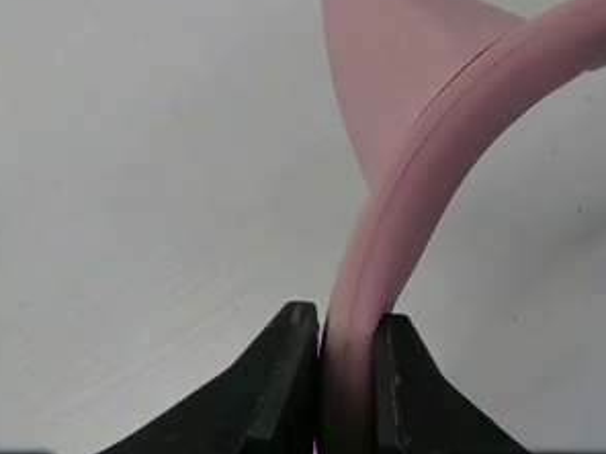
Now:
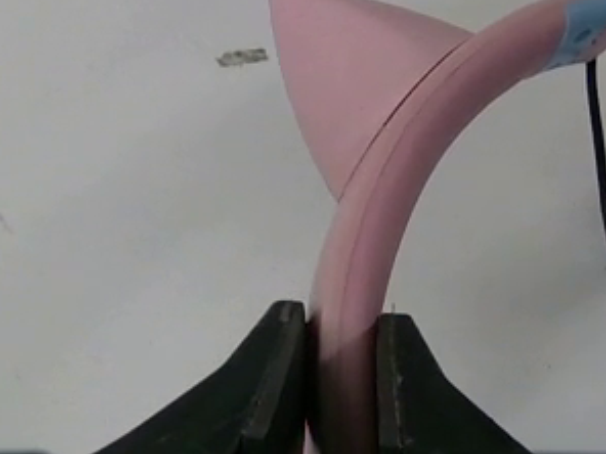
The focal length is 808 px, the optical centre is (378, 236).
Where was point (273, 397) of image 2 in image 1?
on the gripper
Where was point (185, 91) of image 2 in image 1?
[115, 2]
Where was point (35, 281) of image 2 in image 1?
out of view
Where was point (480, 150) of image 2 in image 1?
hidden
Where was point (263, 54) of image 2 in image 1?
out of view
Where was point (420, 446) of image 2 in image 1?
on the gripper
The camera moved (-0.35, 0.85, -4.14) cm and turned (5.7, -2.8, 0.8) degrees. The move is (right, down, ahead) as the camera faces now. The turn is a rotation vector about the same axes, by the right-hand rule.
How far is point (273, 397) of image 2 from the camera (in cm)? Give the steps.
Match in image 1: it moves with the camera, so can't triangulate
Depth by eye ~ 10.0 cm
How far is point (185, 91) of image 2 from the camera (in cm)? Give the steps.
Match in image 1: (115, 2)
Lens distortion: small
With the camera's turn undone = (115, 2) rotated by (-5.7, 2.8, -0.8) degrees = (161, 93)
Disparity in x = 161 - 185 = -24 px
Pixels from centre = 161 - 378 = -217 px
Depth = (focal length * move right - pixels from centre * move ahead) / disparity = (808 * (-0.35) - (-217) * (-4.14)) / (-24) = (-282.8 - 898.38) / (-24) = -1181.18 / (-24) = 49.2 cm
